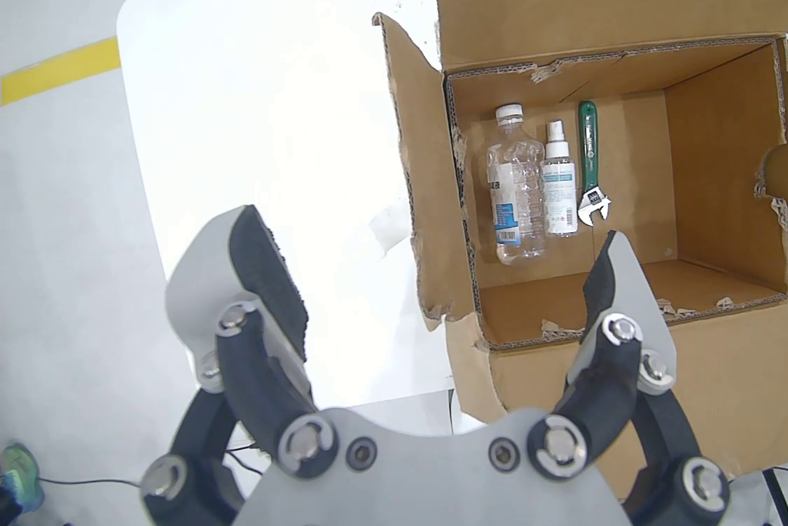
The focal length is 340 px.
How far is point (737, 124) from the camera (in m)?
0.34
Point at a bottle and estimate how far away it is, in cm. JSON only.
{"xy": [515, 156], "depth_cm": 38.3}
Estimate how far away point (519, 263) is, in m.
0.40
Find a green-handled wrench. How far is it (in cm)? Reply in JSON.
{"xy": [592, 198], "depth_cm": 43.2}
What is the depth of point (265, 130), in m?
0.42
